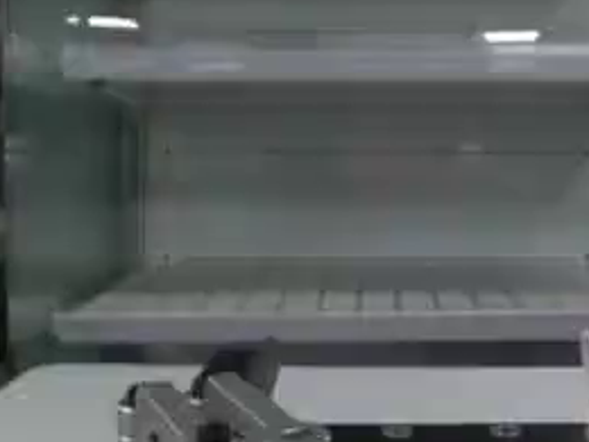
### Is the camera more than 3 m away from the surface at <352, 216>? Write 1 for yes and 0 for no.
0

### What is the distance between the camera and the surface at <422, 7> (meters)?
It's 1.35 m away.

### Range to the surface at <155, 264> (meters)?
The camera is 1.40 m from the surface at <155, 264>.

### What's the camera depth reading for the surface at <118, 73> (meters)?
It's roughly 1.04 m from the lens.

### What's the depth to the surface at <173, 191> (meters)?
I'd estimate 1.40 m.

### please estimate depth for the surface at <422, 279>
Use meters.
Looks like 1.23 m.

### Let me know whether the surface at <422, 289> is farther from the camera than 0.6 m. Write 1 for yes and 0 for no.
1

